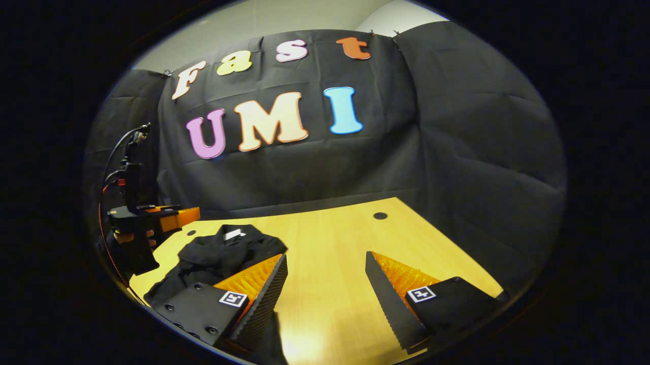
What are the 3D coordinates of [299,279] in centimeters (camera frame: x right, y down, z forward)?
(-5.1, 21.0, 33.8)

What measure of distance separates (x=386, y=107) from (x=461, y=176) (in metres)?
0.57

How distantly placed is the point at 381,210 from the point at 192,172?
1.04 m

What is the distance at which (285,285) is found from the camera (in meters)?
0.32

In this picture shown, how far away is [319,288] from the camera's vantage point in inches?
12.09

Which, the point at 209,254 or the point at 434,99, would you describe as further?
the point at 434,99

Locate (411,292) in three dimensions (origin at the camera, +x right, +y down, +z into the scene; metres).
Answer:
(0.049, 0.058, 0.067)

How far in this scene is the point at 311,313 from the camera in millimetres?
241

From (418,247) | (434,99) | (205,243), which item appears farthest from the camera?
(434,99)

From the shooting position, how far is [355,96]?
27.77 inches

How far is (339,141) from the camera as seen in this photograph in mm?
790

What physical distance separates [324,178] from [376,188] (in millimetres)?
302

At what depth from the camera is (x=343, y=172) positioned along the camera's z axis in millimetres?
857

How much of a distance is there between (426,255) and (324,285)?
0.27 m

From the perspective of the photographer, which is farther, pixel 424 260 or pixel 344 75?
pixel 344 75

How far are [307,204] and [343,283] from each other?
63.1cm

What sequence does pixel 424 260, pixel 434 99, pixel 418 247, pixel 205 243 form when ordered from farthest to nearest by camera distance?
1. pixel 434 99
2. pixel 205 243
3. pixel 418 247
4. pixel 424 260

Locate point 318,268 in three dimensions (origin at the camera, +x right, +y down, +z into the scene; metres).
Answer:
(-0.009, 0.192, 0.372)

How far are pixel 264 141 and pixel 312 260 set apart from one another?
674 millimetres

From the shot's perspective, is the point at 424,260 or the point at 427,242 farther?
the point at 427,242

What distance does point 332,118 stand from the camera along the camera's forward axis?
74.3 cm

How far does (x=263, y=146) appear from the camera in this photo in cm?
77.0

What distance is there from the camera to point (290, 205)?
2.961 feet
